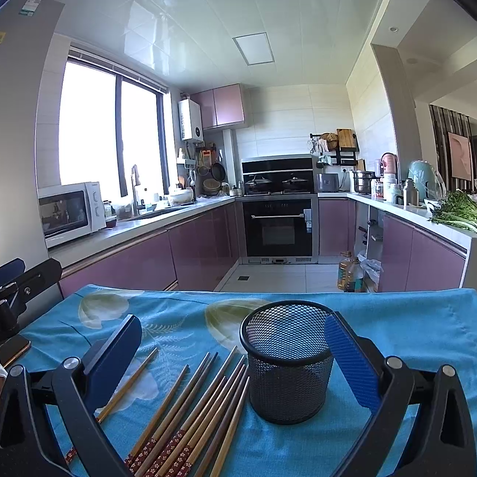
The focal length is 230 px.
The oven at x=280, y=232 or the black round holder: which one is farther away from the camera?
Answer: The oven.
Compared to 2000 mm, is the oven at x=280, y=232 wider? Reply YES or NO.
Answer: NO.
I'd like to know the distance between the oven at x=280, y=232 and the black round holder at x=296, y=385. Roughly is fine.
Answer: Approx. 2342 mm.
